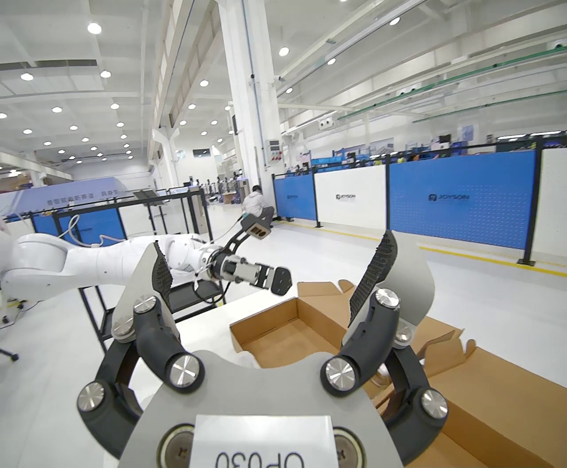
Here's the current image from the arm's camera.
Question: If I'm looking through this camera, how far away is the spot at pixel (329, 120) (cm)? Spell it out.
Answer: five hundred thirty-seven centimetres

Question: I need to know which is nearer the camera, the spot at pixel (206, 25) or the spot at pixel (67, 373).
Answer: the spot at pixel (67, 373)

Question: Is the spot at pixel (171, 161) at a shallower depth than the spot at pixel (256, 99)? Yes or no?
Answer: no

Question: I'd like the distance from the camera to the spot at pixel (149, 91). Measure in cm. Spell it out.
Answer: five hundred three centimetres

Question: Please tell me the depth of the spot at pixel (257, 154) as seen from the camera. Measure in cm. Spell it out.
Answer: three hundred sixty-three centimetres

